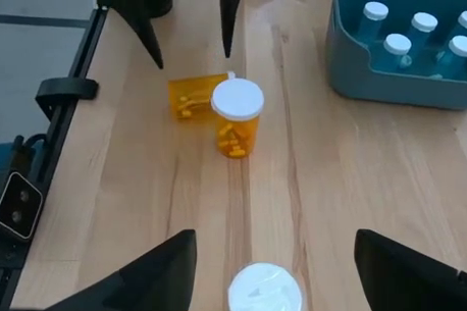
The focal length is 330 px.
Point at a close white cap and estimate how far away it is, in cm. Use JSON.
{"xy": [265, 297], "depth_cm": 19.9}
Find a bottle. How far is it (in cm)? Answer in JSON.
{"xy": [369, 21], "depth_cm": 37.6}
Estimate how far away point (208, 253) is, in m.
0.279
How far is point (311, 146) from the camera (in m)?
0.344
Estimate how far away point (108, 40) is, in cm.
41.0
